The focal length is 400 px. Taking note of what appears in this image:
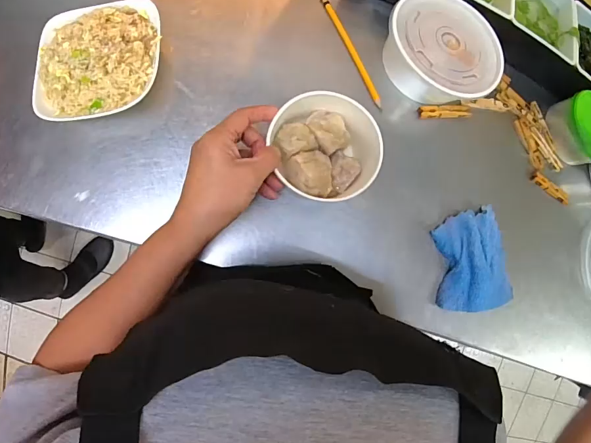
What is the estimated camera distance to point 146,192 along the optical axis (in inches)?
16.82

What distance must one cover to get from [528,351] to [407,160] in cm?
31.4

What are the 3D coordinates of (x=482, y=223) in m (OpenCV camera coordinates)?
(0.230, -0.007, 0.462)

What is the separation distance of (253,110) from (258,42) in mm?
150

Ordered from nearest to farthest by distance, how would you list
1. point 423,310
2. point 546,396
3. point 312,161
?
point 312,161
point 423,310
point 546,396

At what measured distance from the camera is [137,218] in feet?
1.393

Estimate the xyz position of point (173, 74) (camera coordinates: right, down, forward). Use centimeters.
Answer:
(-13.6, -17.9, 43.9)

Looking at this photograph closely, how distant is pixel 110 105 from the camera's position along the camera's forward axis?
15.29 inches

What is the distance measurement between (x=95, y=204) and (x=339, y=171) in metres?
0.270

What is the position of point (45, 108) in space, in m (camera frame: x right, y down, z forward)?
(-0.271, -0.143, 0.379)

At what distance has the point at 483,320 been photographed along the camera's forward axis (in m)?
0.476

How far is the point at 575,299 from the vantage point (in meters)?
0.500

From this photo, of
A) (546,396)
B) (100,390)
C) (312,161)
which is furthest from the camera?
(546,396)

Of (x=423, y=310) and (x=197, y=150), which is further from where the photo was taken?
(x=423, y=310)

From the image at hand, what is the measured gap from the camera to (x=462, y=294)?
45.2 cm

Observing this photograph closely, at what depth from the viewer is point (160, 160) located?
42.8 cm

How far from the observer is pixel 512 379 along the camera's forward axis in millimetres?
1371

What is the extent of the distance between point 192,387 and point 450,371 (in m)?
0.150

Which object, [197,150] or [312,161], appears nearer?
[197,150]

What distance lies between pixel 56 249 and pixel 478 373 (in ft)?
4.421

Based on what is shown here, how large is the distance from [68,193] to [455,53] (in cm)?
46.4

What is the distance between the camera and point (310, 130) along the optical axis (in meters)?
0.403

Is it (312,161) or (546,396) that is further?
(546,396)
